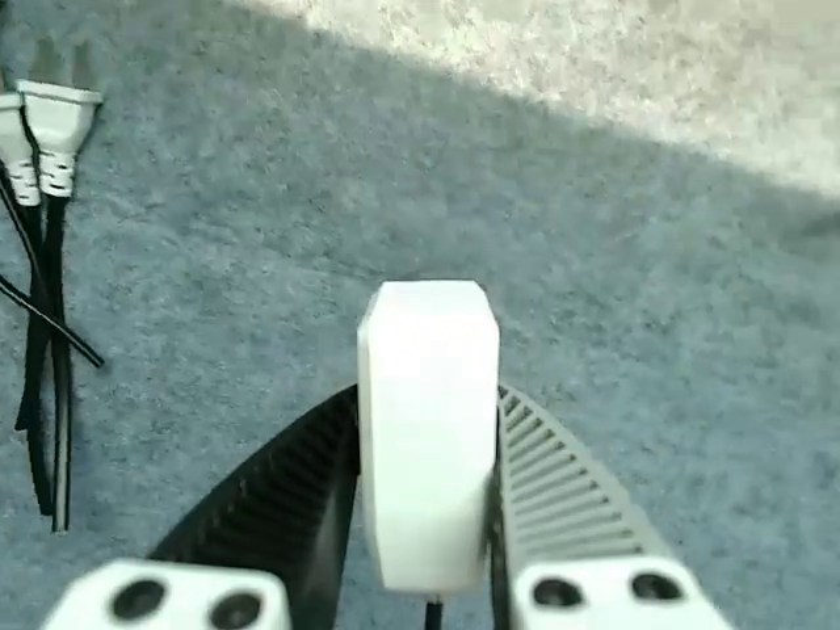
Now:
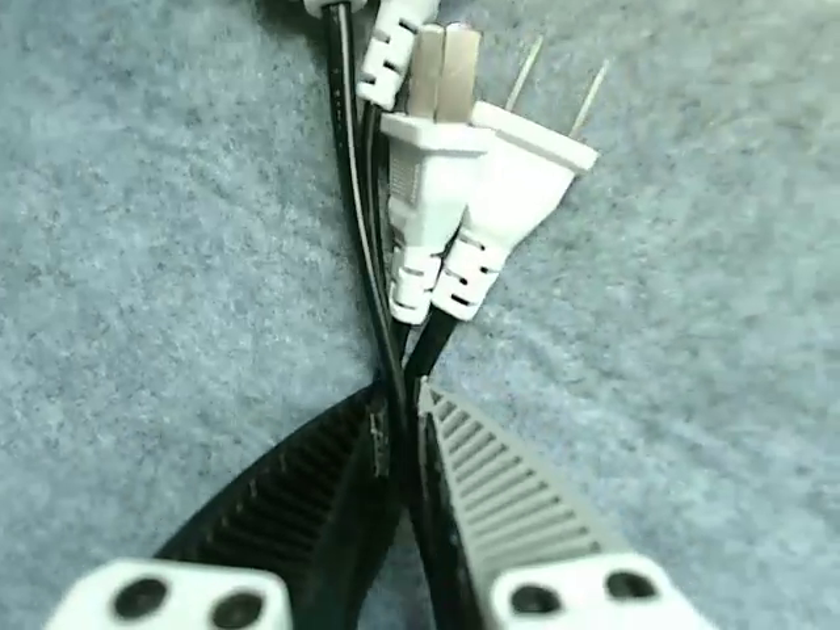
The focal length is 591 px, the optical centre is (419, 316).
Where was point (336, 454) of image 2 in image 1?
on the gripper
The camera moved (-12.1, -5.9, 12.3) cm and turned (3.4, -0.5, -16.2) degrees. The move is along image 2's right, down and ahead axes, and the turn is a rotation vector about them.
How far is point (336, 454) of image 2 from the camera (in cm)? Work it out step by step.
In image 1: it moves with the camera, so can't triangulate
Depth by eye: about 10.3 cm
